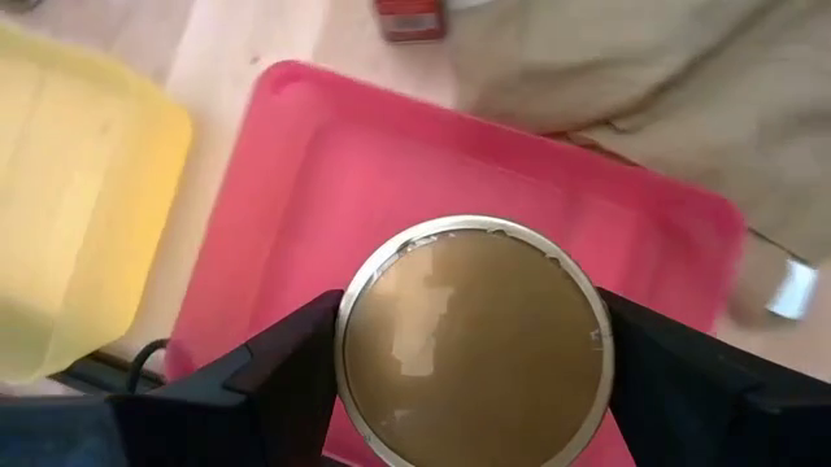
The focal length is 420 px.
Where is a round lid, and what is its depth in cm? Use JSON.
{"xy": [474, 358], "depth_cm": 8.5}
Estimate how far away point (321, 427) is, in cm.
8.6
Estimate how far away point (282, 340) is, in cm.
7.4
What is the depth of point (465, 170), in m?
0.273
